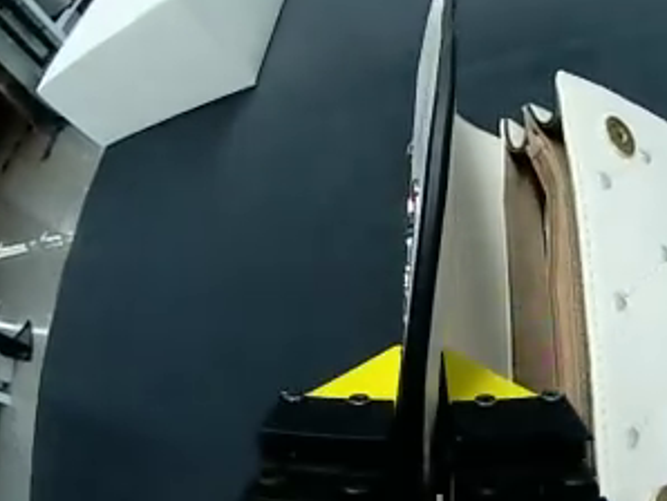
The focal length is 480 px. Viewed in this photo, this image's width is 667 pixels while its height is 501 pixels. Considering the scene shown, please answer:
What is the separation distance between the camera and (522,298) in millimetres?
153

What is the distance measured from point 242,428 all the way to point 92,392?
0.694ft

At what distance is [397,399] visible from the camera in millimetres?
96

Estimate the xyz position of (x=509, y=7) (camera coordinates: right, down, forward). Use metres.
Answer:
(0.157, -0.224, 0.374)

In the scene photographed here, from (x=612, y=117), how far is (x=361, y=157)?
0.788ft

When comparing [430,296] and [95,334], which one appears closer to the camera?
[430,296]

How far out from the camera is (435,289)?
10.4cm

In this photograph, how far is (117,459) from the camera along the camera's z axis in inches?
15.10

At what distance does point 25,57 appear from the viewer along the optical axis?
2.927 metres

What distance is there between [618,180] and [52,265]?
293.4 cm

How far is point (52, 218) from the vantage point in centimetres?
273.2

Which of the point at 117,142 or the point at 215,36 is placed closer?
the point at 215,36

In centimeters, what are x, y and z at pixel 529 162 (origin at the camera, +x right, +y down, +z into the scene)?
(7.6, -3.4, 17.1)

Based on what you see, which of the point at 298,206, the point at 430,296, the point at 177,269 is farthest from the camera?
the point at 177,269

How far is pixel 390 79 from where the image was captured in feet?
1.327

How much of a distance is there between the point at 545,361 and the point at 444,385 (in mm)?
56

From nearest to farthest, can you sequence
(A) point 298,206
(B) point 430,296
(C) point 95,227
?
1. (B) point 430,296
2. (A) point 298,206
3. (C) point 95,227

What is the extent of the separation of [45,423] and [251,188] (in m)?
0.383

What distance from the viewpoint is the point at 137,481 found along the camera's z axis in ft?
1.188

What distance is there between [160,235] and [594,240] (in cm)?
43.3

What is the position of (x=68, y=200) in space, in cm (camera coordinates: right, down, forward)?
(-173.6, -25.8, 271.9)

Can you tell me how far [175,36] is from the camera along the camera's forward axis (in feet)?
1.472

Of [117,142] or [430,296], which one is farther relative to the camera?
[117,142]
